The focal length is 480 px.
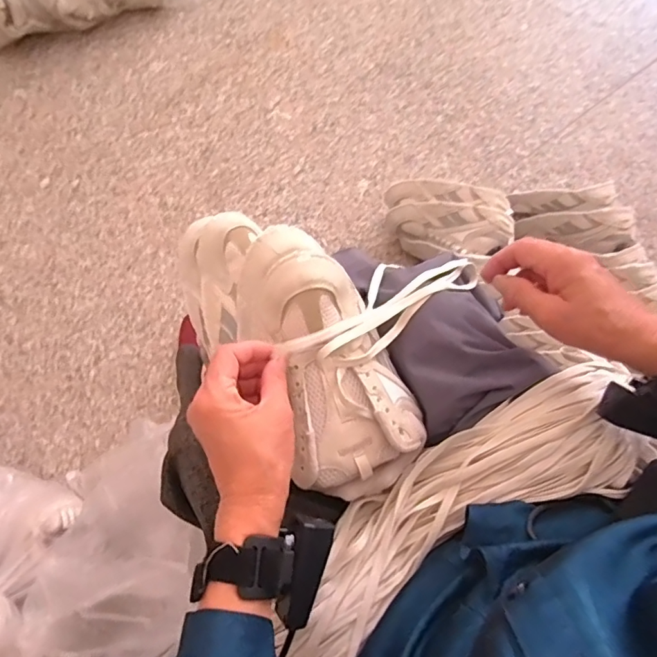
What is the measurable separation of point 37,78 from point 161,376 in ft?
2.489

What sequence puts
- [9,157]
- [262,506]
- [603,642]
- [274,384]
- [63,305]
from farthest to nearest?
[9,157]
[63,305]
[274,384]
[262,506]
[603,642]

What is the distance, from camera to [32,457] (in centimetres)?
85.7

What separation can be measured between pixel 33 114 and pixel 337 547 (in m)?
1.134

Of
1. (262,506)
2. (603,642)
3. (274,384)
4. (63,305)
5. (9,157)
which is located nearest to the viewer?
(603,642)

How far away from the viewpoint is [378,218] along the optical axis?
960mm

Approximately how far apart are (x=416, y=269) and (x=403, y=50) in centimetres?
83.8

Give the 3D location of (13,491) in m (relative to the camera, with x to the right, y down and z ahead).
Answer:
(-0.476, 0.246, 0.728)

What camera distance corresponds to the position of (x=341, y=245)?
3.151 ft

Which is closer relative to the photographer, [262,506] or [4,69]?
[262,506]

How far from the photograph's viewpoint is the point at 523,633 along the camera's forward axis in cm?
23.4

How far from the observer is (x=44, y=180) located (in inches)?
39.78

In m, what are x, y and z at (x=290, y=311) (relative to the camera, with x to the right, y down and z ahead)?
(-0.032, -0.014, 0.405)

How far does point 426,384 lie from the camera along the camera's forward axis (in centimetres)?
43.1

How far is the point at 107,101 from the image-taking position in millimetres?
1060

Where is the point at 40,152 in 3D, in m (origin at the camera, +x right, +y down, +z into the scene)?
(-0.620, -0.380, 1.039)

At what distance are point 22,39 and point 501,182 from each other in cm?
109.5

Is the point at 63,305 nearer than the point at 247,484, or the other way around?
the point at 247,484

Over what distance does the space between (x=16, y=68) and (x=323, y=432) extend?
3.860 ft

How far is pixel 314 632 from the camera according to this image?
37.8cm

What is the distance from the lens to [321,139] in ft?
3.325

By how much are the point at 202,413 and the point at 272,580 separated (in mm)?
116

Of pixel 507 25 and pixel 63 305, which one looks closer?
pixel 63 305
